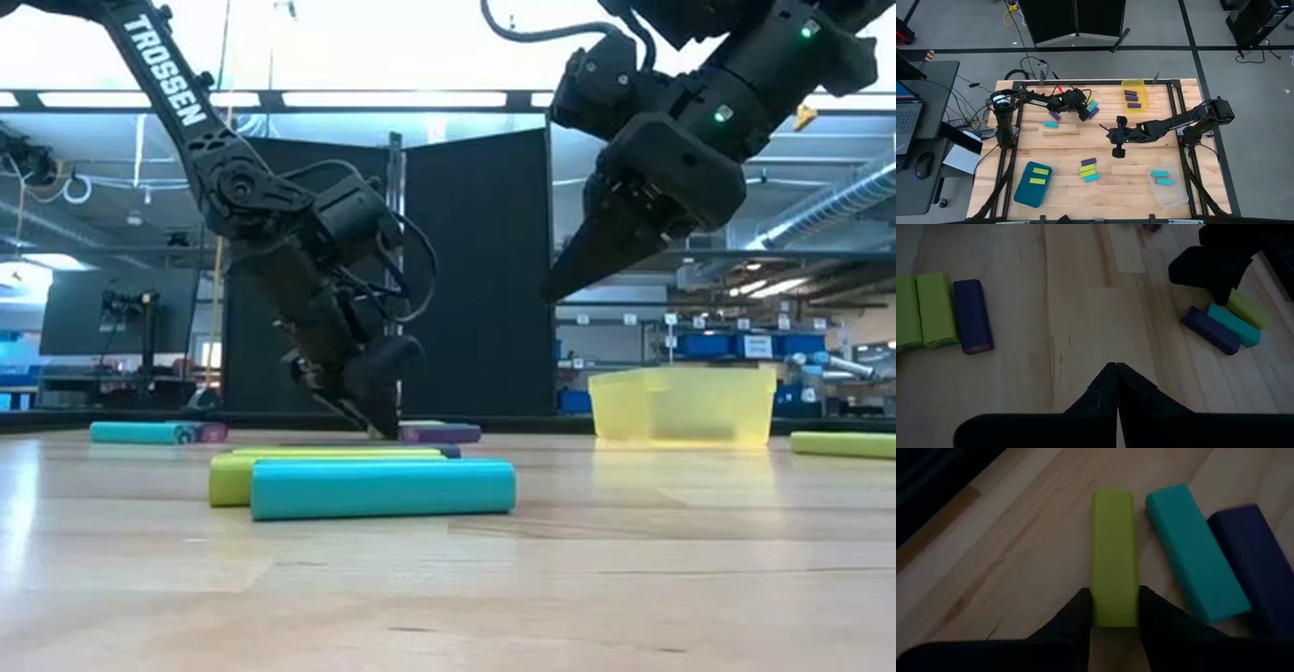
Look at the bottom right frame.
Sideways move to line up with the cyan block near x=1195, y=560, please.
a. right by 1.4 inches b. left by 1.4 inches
a. right by 1.4 inches
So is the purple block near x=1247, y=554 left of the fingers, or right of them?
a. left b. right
b. right
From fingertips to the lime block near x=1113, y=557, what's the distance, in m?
0.024 meters.
